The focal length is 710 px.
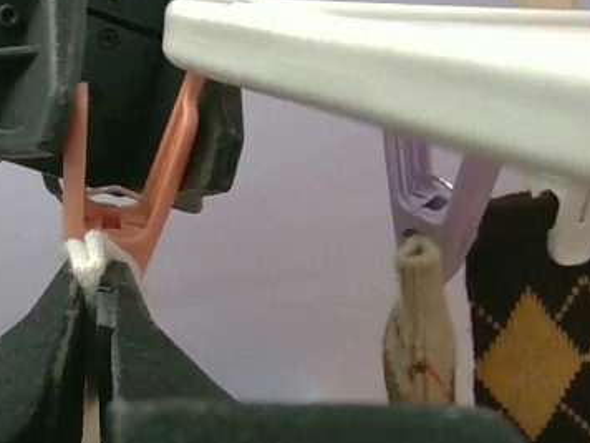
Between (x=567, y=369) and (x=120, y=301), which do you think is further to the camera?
(x=567, y=369)

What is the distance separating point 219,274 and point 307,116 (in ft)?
0.593

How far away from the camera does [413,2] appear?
0.699 meters

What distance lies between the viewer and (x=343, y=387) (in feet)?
2.595

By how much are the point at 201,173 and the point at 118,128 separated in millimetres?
46

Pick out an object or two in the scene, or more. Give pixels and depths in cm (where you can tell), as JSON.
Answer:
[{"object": "lilac clip", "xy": [426, 198]}, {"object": "coral clip", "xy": [163, 178], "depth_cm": 17.1}, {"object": "argyle sock", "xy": [575, 372], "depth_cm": 25.0}]

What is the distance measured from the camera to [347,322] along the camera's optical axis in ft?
2.534

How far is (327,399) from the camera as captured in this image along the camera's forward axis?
2.595 ft

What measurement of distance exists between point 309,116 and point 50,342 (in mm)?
628

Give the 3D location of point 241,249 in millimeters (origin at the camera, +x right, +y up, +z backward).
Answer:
(-57, -28, -732)

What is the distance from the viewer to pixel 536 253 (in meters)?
0.241

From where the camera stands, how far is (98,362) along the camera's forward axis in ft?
0.309

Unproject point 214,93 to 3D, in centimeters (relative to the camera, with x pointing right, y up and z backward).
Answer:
(-1.9, 3.1, -17.0)

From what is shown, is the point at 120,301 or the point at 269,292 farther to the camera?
the point at 269,292

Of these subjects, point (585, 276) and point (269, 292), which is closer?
point (585, 276)

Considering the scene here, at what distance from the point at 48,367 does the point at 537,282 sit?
18.8 cm

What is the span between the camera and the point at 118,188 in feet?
0.670

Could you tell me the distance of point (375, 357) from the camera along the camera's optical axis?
787 millimetres
